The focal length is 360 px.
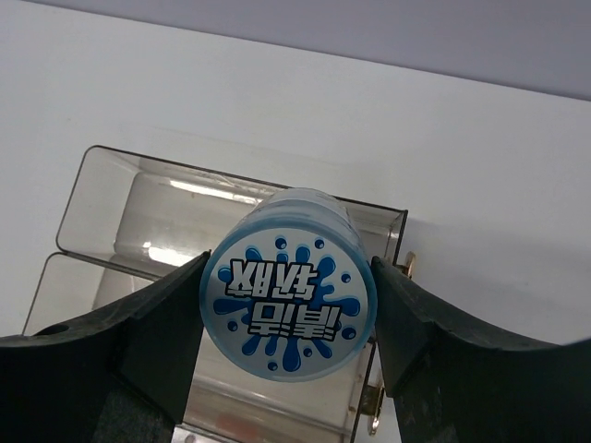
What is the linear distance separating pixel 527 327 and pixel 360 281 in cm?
20.4

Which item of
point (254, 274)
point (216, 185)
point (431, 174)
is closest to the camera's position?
point (254, 274)

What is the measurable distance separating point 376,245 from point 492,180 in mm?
101

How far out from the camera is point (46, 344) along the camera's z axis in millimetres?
57

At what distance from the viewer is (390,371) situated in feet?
0.35

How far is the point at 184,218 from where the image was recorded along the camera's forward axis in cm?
29.9

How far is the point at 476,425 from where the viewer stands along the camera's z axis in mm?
61

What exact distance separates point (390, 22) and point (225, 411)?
302 millimetres

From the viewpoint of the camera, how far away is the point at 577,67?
238 millimetres

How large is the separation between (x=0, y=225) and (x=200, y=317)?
11.96 inches

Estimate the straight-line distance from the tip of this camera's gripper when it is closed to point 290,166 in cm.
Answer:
15.8

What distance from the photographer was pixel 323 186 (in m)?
0.29

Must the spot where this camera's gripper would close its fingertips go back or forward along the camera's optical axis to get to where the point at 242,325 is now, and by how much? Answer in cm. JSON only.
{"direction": "back", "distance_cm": 2.8}

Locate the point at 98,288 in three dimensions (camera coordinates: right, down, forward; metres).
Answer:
(-0.171, 0.058, 0.299)

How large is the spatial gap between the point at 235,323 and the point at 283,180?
7.24 inches

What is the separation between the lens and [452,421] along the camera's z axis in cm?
6.8

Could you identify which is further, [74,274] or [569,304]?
[74,274]

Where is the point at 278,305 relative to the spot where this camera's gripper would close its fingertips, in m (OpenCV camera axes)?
(-0.002, 0.009, -0.030)

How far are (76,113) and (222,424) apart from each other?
0.968 feet

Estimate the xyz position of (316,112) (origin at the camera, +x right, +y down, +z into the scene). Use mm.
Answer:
(10, -88, 299)

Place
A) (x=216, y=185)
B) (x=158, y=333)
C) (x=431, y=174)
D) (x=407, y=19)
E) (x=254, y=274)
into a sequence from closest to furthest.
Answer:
(x=158, y=333)
(x=254, y=274)
(x=407, y=19)
(x=431, y=174)
(x=216, y=185)

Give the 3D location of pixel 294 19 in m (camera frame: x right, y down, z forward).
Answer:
(-0.007, -0.149, 0.268)

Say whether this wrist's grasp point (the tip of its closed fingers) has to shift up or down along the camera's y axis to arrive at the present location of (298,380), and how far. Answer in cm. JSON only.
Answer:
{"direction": "down", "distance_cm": 3.7}

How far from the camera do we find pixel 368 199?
0.929ft

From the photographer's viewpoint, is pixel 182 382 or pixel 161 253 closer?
pixel 182 382

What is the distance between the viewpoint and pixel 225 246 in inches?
4.60

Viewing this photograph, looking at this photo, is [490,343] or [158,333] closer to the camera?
[490,343]
